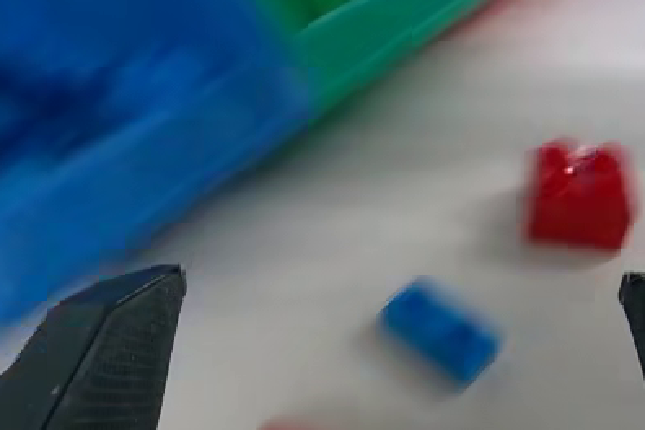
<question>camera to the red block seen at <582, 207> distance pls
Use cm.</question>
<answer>Estimated at 20.8 cm.</answer>
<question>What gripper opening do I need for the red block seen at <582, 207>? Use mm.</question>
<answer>About 33 mm.</answer>
